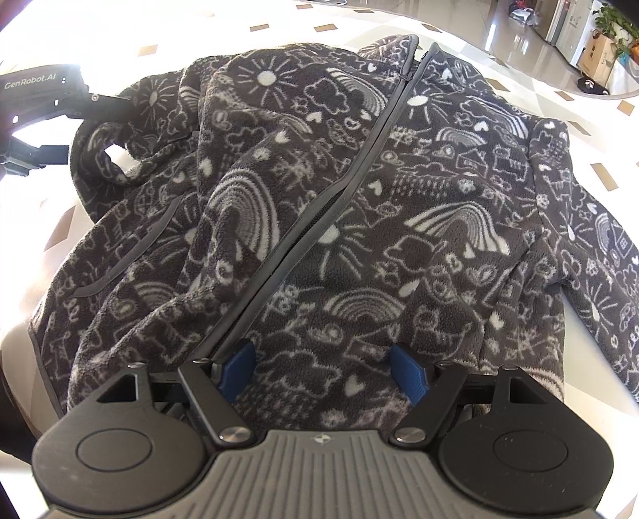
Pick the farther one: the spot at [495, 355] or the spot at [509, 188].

The spot at [509, 188].

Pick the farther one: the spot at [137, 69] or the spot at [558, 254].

The spot at [137, 69].

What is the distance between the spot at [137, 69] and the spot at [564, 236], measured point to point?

About 27.5 inches.

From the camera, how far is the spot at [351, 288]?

About 6.2 inches.

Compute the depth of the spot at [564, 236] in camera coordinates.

About 6.7 inches.

